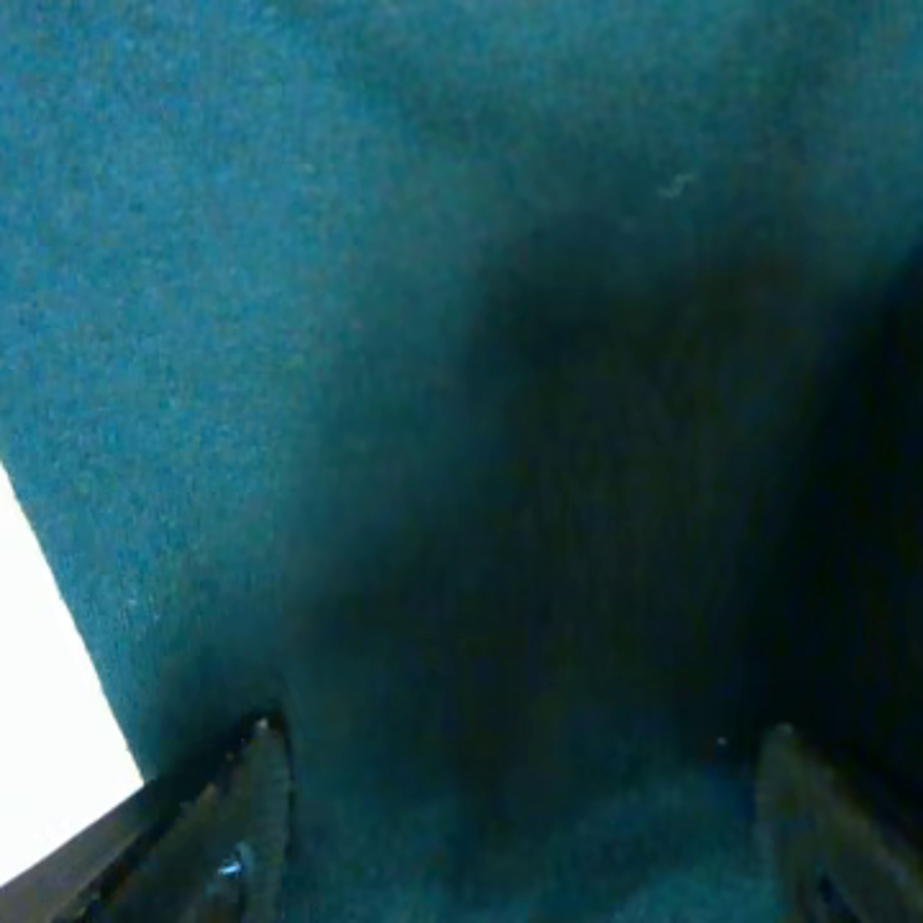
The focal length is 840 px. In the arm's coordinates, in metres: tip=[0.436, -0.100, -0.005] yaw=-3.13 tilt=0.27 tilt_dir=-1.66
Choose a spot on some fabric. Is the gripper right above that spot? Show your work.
Fabric: pixel (611, 370)
Going straight down, the gripper lands at: (519, 763)
Offset right in the image ≈ 0.010 m
Offset up in the image ≈ 0.045 m
Image right, in the arm's axes = (cos(yaw), sin(yaw)) = (cos(-3.13), sin(-3.13)) = (-1.000, -0.012)
Image up, in the arm's axes = (-sin(yaw), cos(yaw)) = (0.012, -1.000)
Move = offset right × image right + offset up × image up = 0.010 × (-1.000, -0.012) + 0.045 × (0.012, -1.000) = (-0.009, -0.045) m
New position = tip + move = (0.436, -0.100) + (-0.009, -0.045) = (0.427, -0.145) m
Length of the move = √((-0.009)² + (-0.045)²) = 0.046 m
Lined up (within 0.02 m)? 0.046 ≥ 0.02, so no
